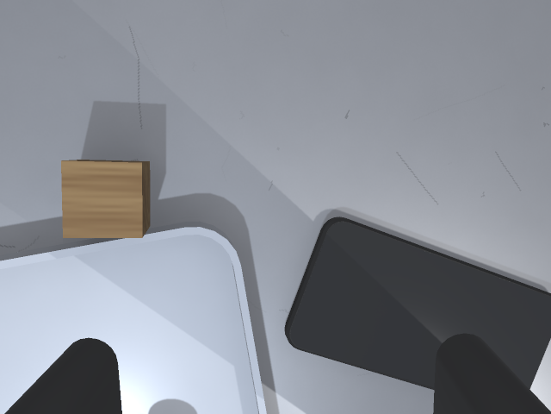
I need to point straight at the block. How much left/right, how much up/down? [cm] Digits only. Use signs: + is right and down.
-7.5, -2.0
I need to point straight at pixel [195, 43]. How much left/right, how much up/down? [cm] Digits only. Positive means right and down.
-4.3, -9.2
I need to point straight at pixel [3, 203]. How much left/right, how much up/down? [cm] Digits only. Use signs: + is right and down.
-13.4, -1.4
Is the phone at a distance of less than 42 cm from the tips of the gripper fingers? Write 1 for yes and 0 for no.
1
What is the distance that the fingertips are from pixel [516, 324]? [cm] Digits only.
22.9
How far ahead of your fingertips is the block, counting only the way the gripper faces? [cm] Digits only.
11.1
